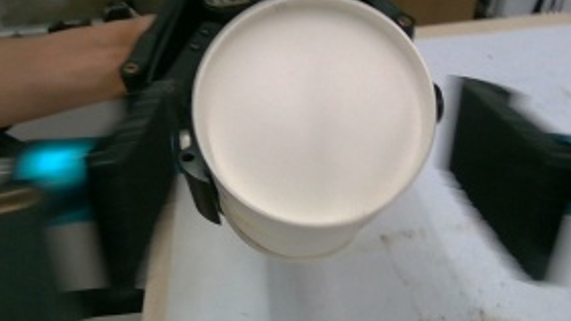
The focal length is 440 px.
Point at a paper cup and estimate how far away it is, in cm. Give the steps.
Position in the image: (315, 97)
Opposite edges: (222, 31), (387, 202)
Apparent size = √((387 - 222)² + (202 - 31)²) = 238 px
Physical size ≈ 5.2 cm
Distance = focal length · physical size / apparent size = 440 · 5.2 / 238 = 9.6 cm
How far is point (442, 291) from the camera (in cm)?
25.3
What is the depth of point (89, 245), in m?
0.07
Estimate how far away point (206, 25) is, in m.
0.20
